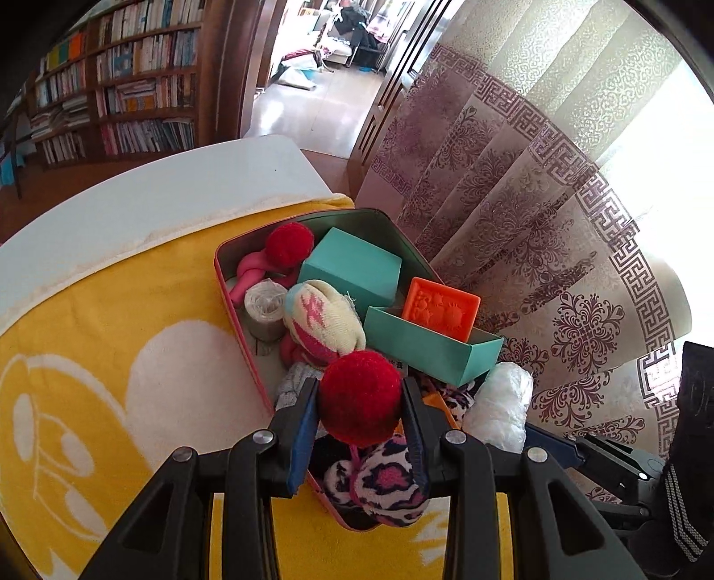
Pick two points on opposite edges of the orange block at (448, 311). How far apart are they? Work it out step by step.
Physical size ≈ 5.3 cm
Edge pixels: (406, 298), (474, 320)
Size in the image = √((474 - 406)² + (320 - 298)²) = 71 px
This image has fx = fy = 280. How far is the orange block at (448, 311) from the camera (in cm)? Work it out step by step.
Depth = focal length × physical size / size in the image = 280 × 5.3 / 71 = 20.9 cm
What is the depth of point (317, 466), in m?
0.15
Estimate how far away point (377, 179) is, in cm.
77.0
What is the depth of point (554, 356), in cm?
37.1
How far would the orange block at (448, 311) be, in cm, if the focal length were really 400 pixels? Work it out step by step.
Depth = focal length × physical size / size in the image = 400 × 5.3 / 71 = 29.9 cm
